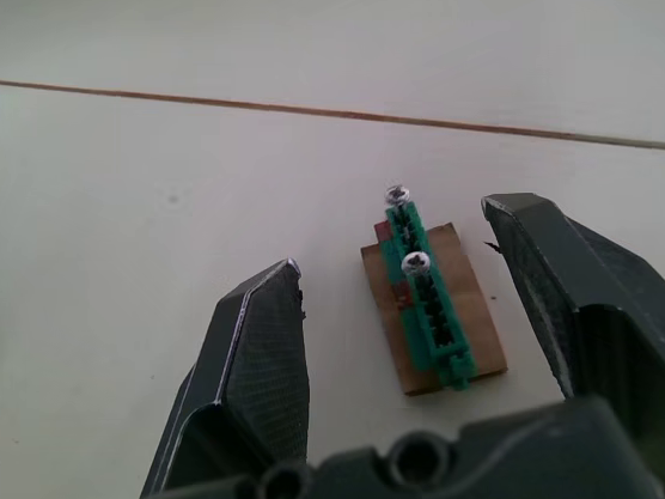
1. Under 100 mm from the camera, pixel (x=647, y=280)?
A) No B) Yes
B
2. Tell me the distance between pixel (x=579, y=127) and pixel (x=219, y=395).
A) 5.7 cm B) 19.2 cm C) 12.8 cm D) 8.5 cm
C
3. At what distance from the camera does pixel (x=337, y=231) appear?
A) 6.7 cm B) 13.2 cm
B
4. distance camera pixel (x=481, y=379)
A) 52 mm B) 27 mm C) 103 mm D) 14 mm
C
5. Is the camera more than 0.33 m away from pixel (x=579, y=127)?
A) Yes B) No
B
